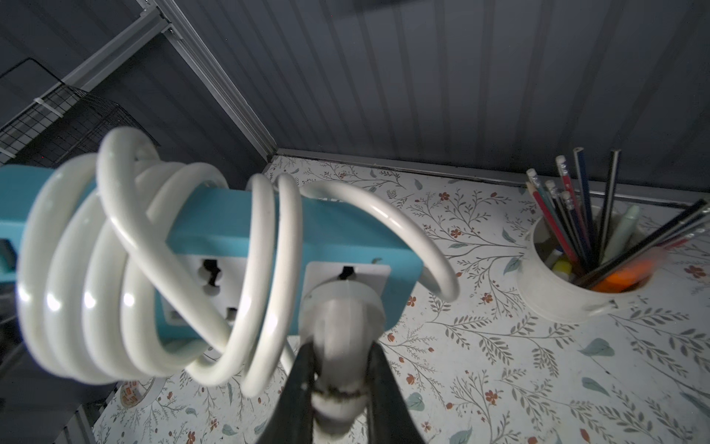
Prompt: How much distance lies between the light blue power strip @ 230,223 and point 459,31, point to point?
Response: 14.8 inches

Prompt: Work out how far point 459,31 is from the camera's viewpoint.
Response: 12.6 inches

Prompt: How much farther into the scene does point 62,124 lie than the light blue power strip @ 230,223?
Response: 13.9 inches

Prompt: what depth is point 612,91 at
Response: 11.6 inches

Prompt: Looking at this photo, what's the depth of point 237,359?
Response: 3.1 inches

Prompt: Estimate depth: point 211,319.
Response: 3.0 inches

